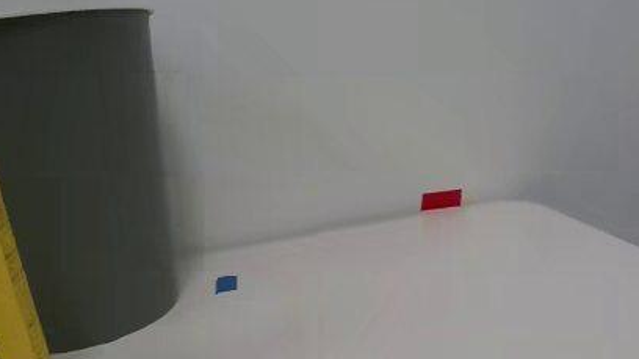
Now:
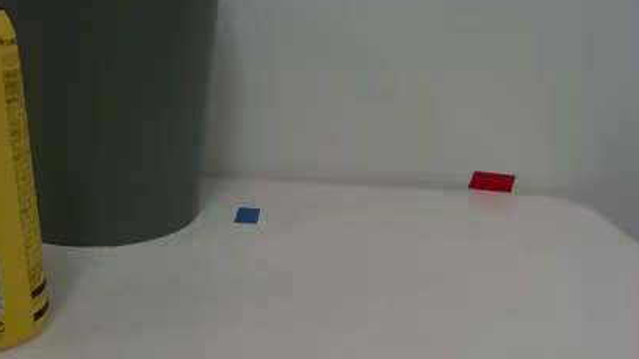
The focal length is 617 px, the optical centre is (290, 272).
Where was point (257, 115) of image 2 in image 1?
[211, 190]
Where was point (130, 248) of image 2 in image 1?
[125, 340]
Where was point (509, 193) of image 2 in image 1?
[459, 206]
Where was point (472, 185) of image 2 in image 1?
[423, 207]
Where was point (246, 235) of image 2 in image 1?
[227, 303]
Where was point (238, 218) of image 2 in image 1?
[218, 289]
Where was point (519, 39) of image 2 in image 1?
[431, 69]
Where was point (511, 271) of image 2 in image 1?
[482, 276]
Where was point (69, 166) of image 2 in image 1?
[53, 277]
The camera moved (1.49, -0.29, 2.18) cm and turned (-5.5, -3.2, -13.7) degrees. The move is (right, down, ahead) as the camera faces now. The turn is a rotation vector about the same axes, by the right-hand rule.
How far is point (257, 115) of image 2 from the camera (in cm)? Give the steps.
Same point in image 1: (211, 190)
Lens distortion: small
Corrected for the turn = (211, 190) rotated by (5.5, 3.2, 13.7) degrees = (273, 117)
Disparity in x = 273 - 257 = 16 px
Pixels from centre = 273 - 290 = -17 px
Depth = (focal length × move right - pixels from centre × move ahead) / disparity = (617 × 1.49 - (-17) × 2.18) / 16 = (919.33 - (-37.06)) / 16 = 956.39 / 16 = 59.8 cm
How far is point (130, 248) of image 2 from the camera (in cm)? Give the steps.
Same point in image 1: (125, 340)
Lens distortion: small
Corrected for the turn = (125, 340) rotated by (5.5, 3.2, 13.7) degrees = (157, 244)
Disparity in x = 157 - 130 = 27 px
Pixels from centre = 157 - 290 = -133 px
Depth = (focal length × move right - pixels from centre × move ahead) / disparity = (617 × 1.49 - (-133) × 2.18) / 27 = (919.33 - (-289.94)) / 27 = 1209.27 / 27 = 44.8 cm
